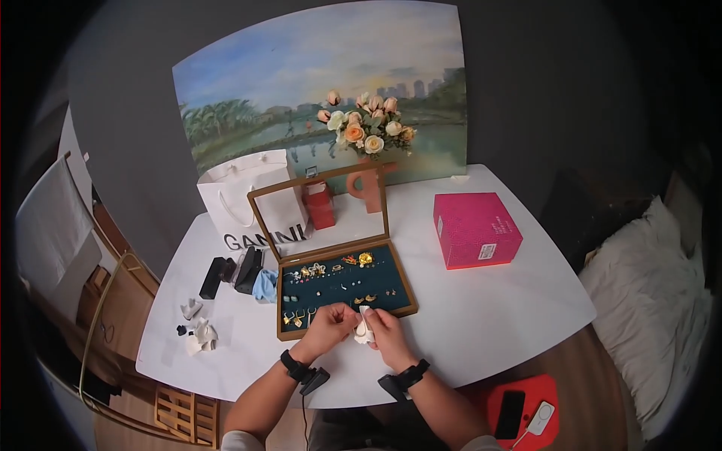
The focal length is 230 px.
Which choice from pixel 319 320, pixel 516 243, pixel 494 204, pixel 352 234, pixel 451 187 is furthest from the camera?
pixel 451 187

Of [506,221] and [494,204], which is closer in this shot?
[506,221]

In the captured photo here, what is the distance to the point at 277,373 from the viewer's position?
0.345 meters

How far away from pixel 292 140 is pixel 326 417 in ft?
3.245

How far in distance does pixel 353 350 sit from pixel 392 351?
0.130 m

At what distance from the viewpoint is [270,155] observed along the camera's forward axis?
677 millimetres

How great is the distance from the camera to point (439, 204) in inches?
27.21

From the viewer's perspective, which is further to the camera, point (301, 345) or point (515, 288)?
point (515, 288)

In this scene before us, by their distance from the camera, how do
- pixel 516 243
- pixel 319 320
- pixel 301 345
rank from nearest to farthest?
pixel 301 345 < pixel 319 320 < pixel 516 243

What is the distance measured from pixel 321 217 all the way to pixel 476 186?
643 millimetres

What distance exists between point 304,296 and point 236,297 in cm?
23.8

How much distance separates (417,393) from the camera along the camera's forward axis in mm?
371

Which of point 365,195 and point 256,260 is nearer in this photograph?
point 256,260

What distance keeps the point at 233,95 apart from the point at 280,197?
1.680 ft

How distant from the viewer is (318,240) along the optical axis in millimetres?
778

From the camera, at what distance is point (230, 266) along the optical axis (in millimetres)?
686

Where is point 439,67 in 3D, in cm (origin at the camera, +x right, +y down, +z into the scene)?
(27.7, -67.2, 70.1)

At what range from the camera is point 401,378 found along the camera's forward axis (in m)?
0.385

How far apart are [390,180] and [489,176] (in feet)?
1.572

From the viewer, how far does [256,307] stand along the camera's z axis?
0.580 meters

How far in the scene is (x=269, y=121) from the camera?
74.8 centimetres

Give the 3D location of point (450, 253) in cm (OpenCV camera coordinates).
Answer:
(21.4, 4.5, 58.4)

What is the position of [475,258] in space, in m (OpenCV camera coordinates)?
(0.293, 0.062, 0.593)
